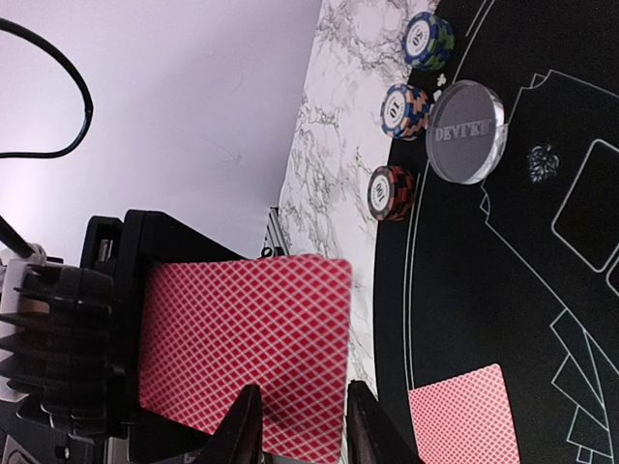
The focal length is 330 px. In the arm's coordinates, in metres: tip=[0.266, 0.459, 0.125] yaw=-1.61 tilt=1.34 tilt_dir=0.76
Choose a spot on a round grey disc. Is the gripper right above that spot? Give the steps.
Round grey disc: pixel (467, 128)
Going straight down, the gripper lands at: (523, 356)
Gap right in the picture ≈ -0.006 m
Gap up in the picture ≈ 0.122 m
Picture right, in the arm's axes = (cos(yaw), sin(yaw)) = (cos(-1.61), sin(-1.61)) = (-0.039, -0.999)
Picture up, in the arm's axes = (-sin(yaw), cos(yaw)) = (0.999, -0.039)
Move = gap right × picture right + gap up × picture up = -0.006 × (-0.039, -0.999) + 0.122 × (0.999, -0.039) = (0.122, 0.001) m
Target = tip + move = (0.266, 0.459) + (0.122, 0.001) = (0.388, 0.460) m
Distance to move = √(0.122² + 0.001²) = 0.122 m
Lined up (within 0.02 m)? 0.122 ≥ 0.02, so no
